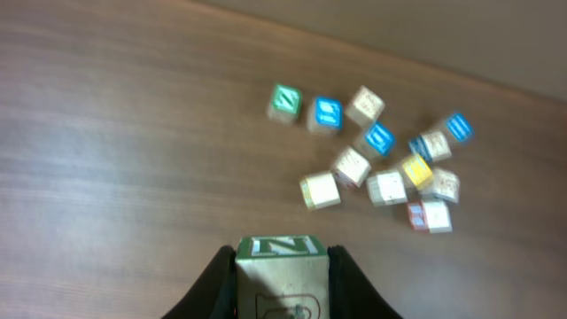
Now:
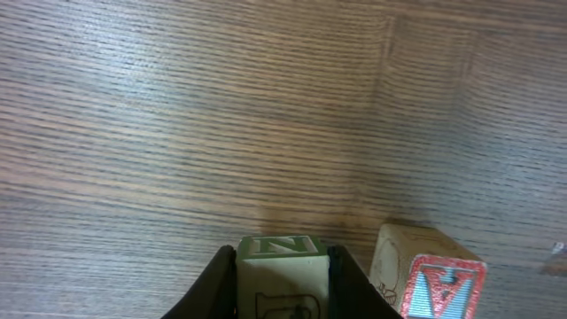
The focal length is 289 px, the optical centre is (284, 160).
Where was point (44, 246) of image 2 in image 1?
out of view
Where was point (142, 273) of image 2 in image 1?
out of view
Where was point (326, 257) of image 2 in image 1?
on the gripper
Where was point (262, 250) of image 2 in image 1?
on the gripper
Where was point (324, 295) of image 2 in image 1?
moved
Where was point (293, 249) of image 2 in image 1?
on the gripper
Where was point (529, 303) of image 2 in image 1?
out of view
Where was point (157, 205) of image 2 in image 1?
out of view
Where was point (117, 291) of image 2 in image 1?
out of view
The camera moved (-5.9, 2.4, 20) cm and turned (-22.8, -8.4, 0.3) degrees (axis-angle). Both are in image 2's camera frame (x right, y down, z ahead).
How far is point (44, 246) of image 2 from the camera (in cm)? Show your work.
Match in image 1: out of view, so can't triangulate
Depth by eye ≈ 12.9 cm
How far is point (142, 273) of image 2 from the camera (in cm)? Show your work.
Match in image 1: out of view, so can't triangulate
Depth by eye ≈ 13.2 cm
